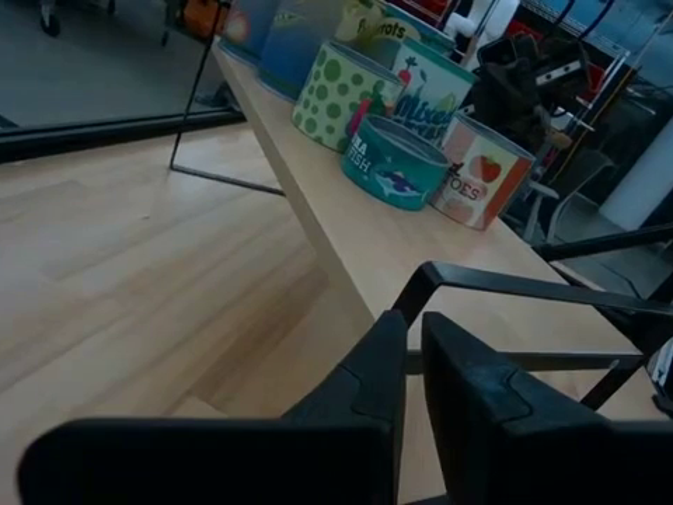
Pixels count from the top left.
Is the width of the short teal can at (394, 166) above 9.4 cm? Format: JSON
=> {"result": false}
